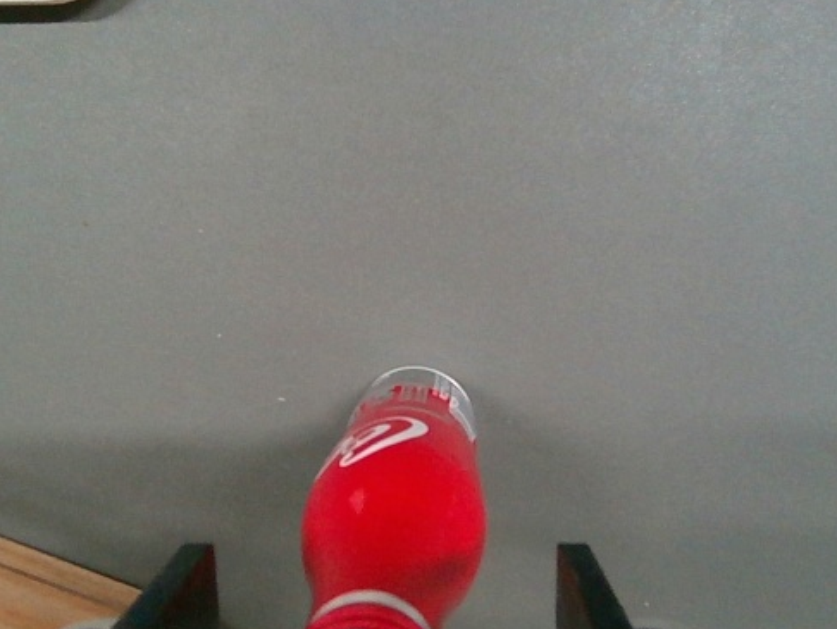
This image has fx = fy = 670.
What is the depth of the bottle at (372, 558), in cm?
17.7
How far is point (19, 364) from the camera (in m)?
0.297
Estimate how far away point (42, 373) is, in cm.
29.7
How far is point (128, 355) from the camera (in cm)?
29.5
